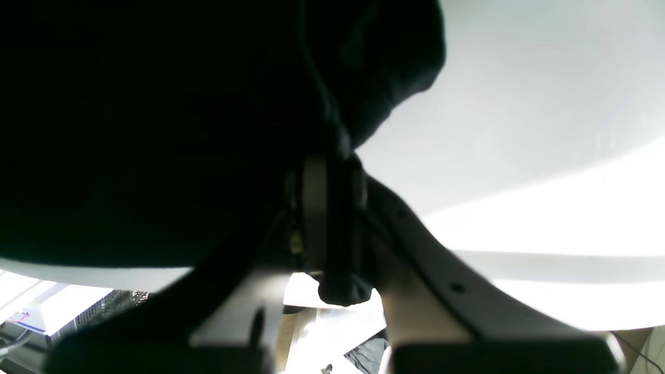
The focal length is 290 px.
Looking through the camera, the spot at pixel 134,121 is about 128 mm away.
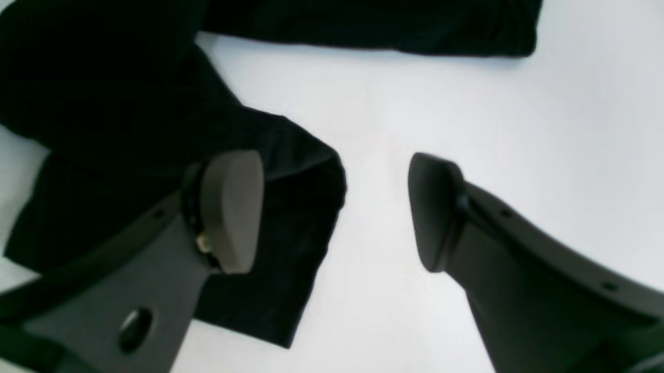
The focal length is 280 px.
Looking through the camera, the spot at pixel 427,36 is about 243 mm away.
